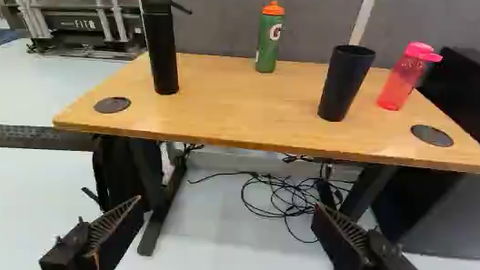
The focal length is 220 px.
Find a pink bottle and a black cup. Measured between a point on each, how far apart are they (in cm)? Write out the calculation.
Pink bottle: pixel (407, 70), depth ≈ 54.9 cm
Black cup: pixel (351, 61), depth ≈ 45.3 cm
Difference in the image plane ≈ 20.6 cm
Depth difference = 54.9 − 45.3 = 9.6 cm
Total distance = √(difference in the image plane² + depth difference²) = √(20.6² + 9.6²) = 22.7 cm
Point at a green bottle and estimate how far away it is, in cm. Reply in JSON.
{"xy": [272, 13], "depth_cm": 68.7}
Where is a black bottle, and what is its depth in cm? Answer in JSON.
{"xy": [157, 15], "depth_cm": 50.1}
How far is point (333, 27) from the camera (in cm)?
85.1
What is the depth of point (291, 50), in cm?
92.5
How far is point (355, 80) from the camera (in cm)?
48.0
